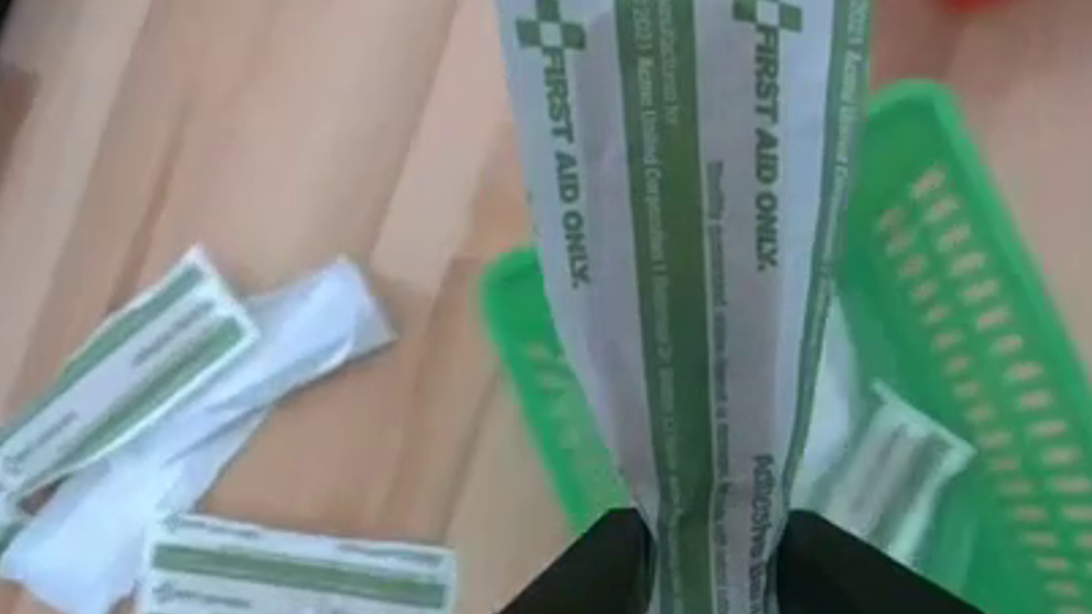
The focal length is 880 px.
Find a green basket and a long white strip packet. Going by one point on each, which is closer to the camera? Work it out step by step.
Green basket: at (1049, 552), depth ≈ 22.0 cm
Long white strip packet: at (234, 574), depth ≈ 24.4 cm
Comparison: 22.0 < 24.4
Closer to the camera: green basket
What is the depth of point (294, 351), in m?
0.24
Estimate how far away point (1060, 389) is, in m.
0.19
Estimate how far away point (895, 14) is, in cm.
25.0
